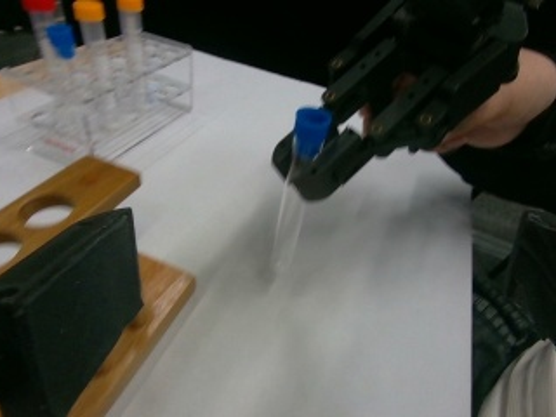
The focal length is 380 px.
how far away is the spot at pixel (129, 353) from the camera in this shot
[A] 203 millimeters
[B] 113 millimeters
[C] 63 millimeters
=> A
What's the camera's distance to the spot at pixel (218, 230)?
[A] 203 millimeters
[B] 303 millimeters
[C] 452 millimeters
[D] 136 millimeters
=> B
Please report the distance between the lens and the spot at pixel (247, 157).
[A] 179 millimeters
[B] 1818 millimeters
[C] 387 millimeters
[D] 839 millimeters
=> C
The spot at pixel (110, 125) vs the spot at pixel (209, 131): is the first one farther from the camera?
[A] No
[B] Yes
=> A
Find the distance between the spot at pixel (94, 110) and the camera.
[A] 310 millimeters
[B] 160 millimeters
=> A
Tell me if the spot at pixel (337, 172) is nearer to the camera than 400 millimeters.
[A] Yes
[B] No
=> A
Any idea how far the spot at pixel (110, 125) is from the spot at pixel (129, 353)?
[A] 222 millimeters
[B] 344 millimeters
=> A
